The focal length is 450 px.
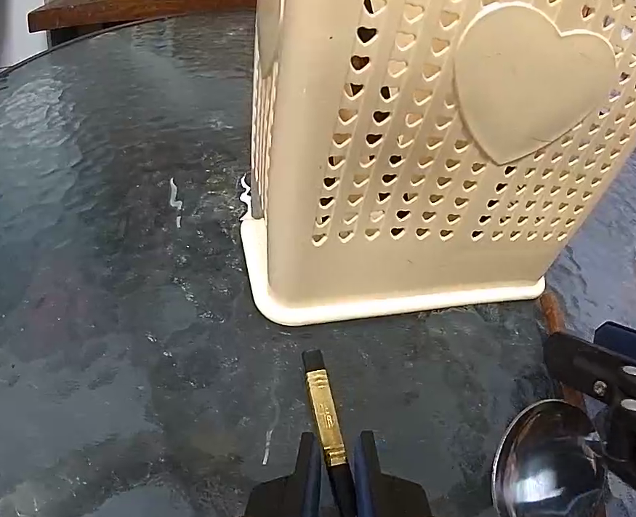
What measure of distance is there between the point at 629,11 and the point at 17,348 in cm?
22.7

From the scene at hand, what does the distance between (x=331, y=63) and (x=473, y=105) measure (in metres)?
0.040

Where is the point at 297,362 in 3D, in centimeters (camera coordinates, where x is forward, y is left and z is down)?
(15.1, 0.7, 3.6)

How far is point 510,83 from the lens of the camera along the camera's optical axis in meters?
0.104

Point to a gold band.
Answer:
(325, 415)

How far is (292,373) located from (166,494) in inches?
2.31

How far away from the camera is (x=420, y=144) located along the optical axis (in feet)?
0.381

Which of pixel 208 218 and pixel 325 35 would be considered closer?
pixel 325 35

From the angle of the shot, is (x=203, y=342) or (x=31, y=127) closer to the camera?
(x=203, y=342)

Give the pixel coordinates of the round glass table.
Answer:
(13,277)

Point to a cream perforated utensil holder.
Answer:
(456, 131)

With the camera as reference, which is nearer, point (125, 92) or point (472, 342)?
point (472, 342)

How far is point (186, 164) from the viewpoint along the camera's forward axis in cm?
22.9

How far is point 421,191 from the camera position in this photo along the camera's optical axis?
0.131 metres

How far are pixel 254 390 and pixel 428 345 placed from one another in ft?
0.223

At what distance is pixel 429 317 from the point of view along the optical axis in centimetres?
17.3

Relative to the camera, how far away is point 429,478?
125 mm

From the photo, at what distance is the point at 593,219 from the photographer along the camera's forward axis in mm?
263

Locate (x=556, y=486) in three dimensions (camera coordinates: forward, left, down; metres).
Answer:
(0.107, -0.072, 0.066)

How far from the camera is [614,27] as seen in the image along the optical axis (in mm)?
92

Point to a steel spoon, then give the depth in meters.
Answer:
[547, 473], 0.109 meters
